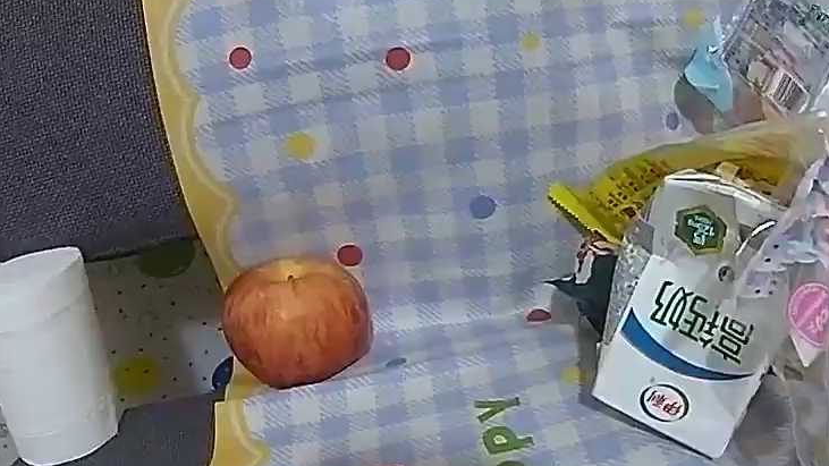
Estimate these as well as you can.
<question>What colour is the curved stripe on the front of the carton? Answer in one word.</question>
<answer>Blue</answer>
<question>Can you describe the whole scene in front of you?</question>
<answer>I see an apple resting on a blue and white checked surface with coloured dots and a yellow scalloped border. A white roll stands to the left near some dark grey fabric. On the right are a white carton with green Chinese characters, a yellow wrapper and some clear plastic packaging.</answer>
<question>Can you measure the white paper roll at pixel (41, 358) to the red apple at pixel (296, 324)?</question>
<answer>142 mm</answer>
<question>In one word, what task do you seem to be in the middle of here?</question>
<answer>Tidying</answer>
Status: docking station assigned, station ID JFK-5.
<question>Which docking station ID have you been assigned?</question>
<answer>My assigned docking station ID is JFK-5.</answer>
